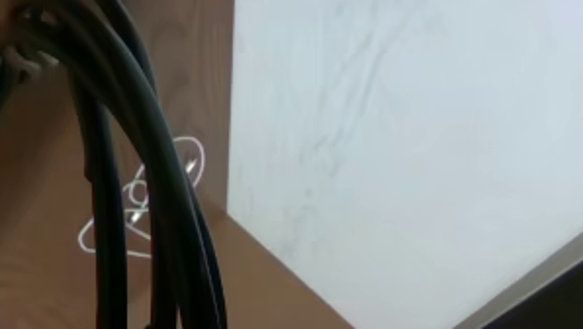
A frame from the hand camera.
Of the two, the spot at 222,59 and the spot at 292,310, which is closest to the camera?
The spot at 222,59, I think.
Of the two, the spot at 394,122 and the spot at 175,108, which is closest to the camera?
The spot at 394,122, I think.
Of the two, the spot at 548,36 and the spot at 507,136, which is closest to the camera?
The spot at 548,36, I think.
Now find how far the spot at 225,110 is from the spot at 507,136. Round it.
About 37 centimeters apart.
